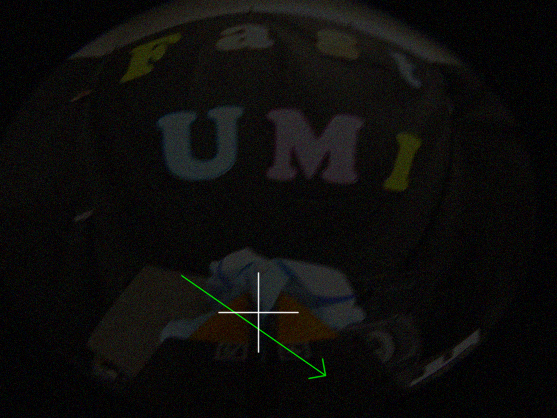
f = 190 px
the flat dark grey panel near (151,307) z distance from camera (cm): 22.8
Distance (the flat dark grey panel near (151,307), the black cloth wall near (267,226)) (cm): 58.8
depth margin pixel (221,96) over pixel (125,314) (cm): 34.9
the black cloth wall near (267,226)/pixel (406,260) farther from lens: pixel (406,260)
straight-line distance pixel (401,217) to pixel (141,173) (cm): 120.6
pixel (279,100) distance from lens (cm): 56.4
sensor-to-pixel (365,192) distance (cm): 73.4
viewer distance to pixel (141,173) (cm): 63.8
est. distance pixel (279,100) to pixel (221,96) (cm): 20.5
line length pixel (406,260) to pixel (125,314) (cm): 129.0
